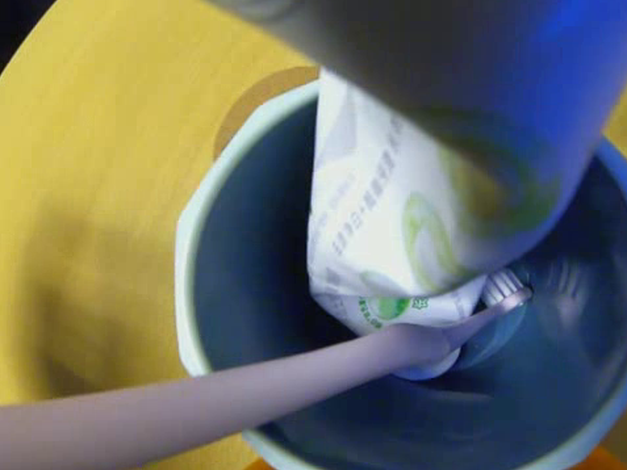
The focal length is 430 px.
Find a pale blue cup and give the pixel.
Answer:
(221,278)

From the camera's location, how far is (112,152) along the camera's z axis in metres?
0.273

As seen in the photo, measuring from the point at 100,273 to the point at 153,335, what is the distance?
0.065 meters

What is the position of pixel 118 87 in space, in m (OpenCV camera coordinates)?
(-0.163, -0.124, 0.291)

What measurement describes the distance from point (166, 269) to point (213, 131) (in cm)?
9.2

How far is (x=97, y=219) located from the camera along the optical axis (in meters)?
0.264

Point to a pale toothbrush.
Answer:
[116, 429]

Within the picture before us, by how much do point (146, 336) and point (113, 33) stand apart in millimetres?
305

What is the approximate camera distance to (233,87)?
239mm

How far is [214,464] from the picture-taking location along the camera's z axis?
0.195m

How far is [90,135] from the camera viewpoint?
0.292 metres

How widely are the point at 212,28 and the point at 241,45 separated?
0.043m

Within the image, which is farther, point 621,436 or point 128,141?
point 128,141

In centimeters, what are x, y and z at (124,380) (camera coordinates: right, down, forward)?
(-12.4, 10.0, 23.0)

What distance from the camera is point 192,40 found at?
26.9cm

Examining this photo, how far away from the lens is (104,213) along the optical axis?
262 millimetres

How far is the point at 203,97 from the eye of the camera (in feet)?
0.810

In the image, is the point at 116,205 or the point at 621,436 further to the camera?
the point at 116,205
